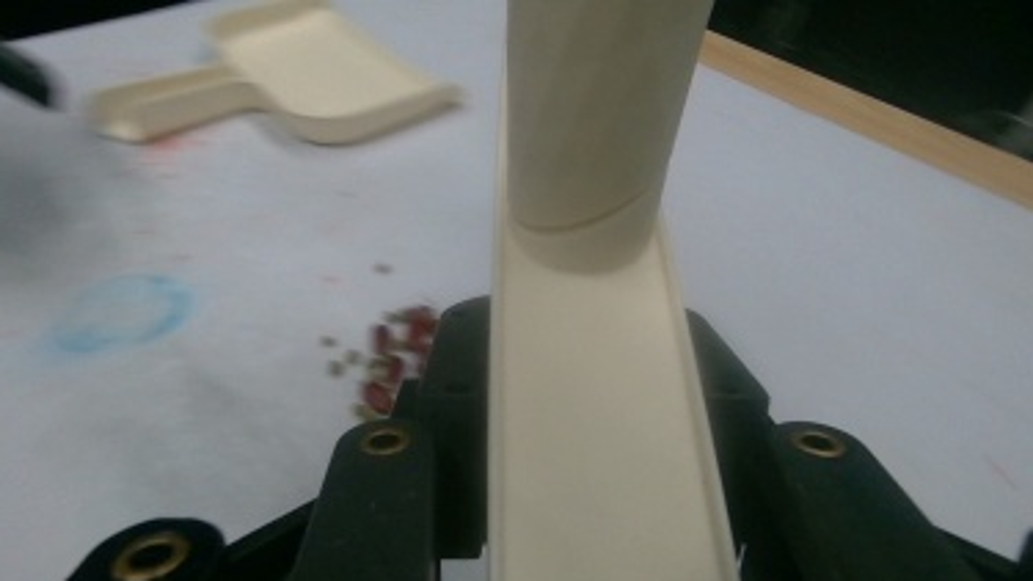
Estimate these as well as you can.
(1) More than 0.017 m wide: is that true of the dustpan handle? True or false?
Solution: true
(2) Longest side of the dustpan handle — how long?
Solution: about 0.082 m
